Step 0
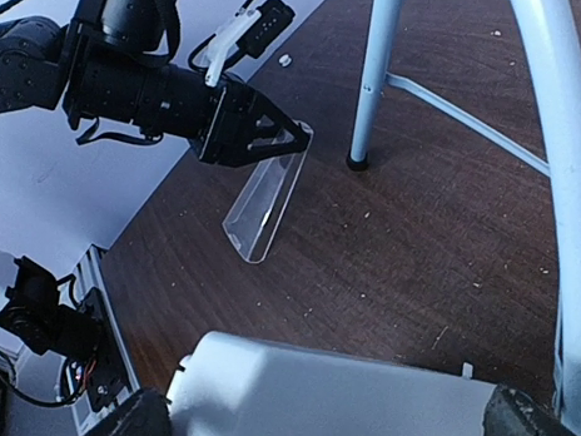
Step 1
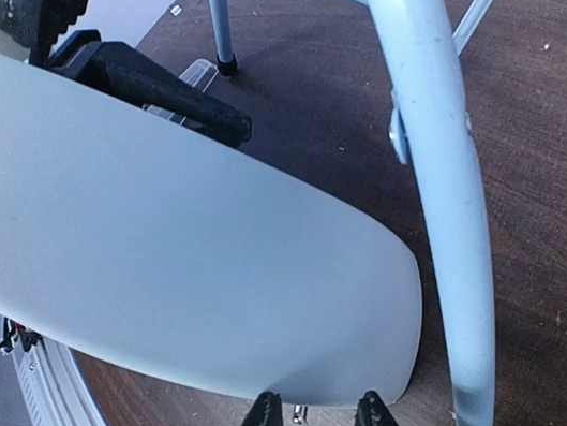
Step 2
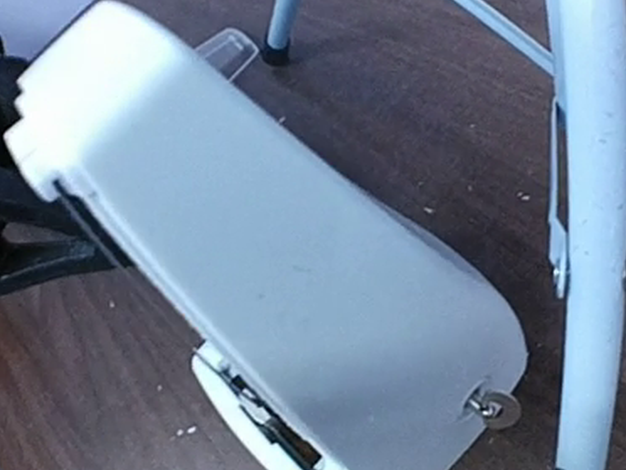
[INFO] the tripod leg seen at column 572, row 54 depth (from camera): 9.3 centimetres.
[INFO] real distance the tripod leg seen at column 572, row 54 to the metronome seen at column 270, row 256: 6.8 centimetres.
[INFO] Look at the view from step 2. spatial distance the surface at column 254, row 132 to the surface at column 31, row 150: 3.8 centimetres.
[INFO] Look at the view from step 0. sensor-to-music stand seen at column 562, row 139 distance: 8.0 centimetres.
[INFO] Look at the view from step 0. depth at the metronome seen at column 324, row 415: 10.0 centimetres.
